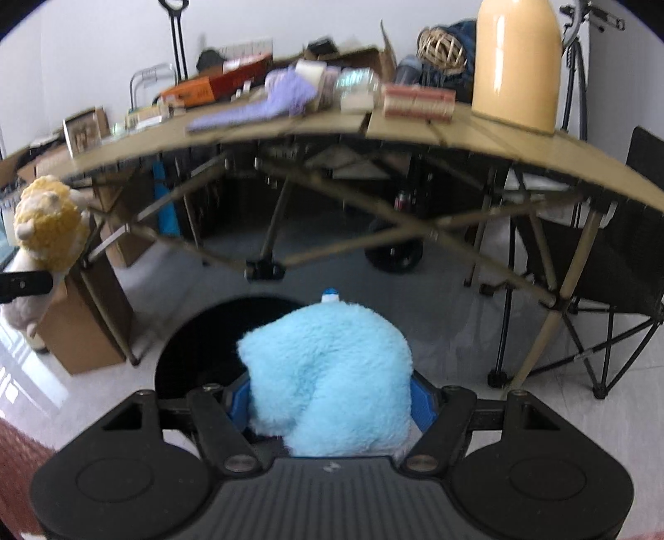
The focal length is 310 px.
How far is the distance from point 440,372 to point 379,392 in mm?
569

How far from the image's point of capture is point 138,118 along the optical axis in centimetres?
56.8

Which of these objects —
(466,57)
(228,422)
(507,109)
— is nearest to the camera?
(228,422)

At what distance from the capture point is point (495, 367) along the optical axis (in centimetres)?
59.7

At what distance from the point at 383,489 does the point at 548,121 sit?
50.3cm

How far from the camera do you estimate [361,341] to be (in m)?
0.124

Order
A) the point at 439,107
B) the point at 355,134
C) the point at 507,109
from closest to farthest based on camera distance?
the point at 355,134 → the point at 439,107 → the point at 507,109

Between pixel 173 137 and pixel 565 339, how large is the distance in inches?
37.10

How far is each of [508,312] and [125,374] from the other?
3.016 ft

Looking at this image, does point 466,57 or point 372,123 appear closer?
point 372,123

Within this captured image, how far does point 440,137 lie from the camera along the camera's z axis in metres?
0.196

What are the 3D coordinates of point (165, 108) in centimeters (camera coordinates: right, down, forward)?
(-41.7, -47.4, 57.5)

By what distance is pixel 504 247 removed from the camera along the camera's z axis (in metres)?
1.002

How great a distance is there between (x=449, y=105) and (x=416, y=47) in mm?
1013

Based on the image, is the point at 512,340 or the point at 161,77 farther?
the point at 161,77

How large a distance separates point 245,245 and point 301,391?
99.5 cm

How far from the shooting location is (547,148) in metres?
0.235

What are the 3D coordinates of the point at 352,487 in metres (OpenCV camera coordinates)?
(0.004, 0.035, 0.050)

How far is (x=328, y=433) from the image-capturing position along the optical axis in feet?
0.348

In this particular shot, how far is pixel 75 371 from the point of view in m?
0.597

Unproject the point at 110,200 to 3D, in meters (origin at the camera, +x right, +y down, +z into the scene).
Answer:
(-0.759, -0.335, 0.810)

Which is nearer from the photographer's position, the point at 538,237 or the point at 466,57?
the point at 538,237

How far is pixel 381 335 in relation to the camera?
5.00 inches
